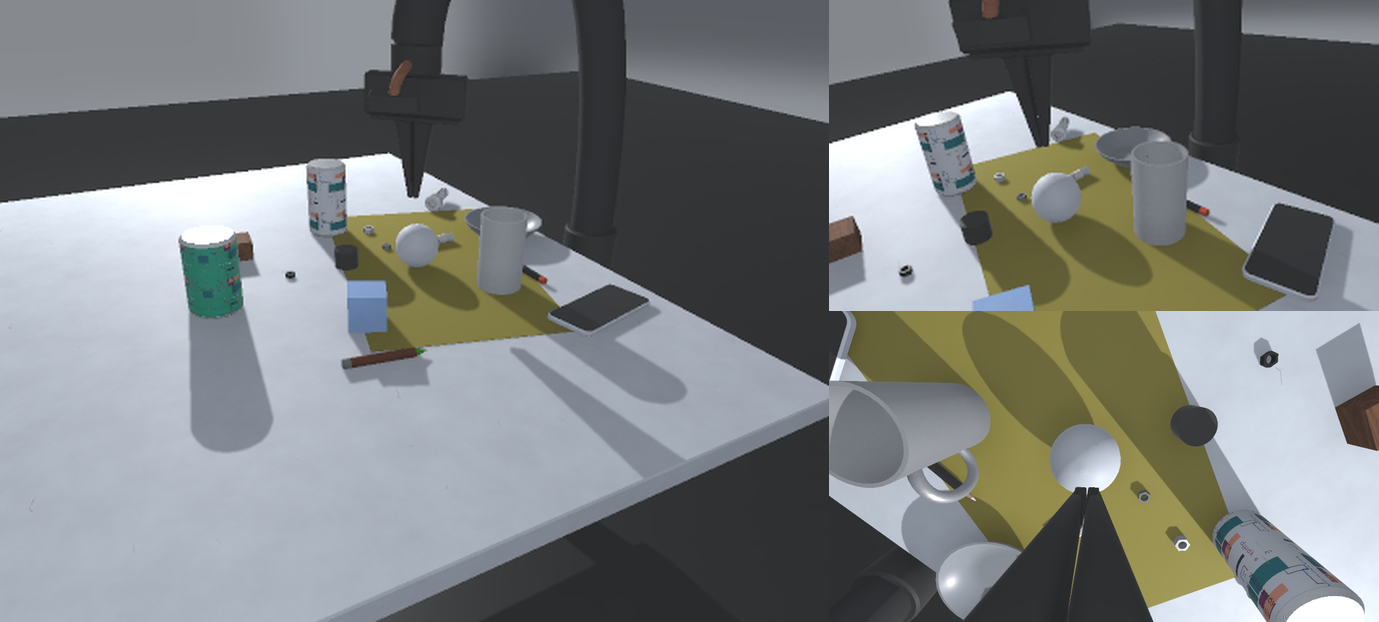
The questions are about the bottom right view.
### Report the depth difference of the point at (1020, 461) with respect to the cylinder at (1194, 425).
1.7 inches farther.

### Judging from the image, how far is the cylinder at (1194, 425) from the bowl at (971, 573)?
approx 12.8 inches

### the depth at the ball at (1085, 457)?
Its depth is about 7.7 inches.

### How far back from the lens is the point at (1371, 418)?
8.7 inches or so.

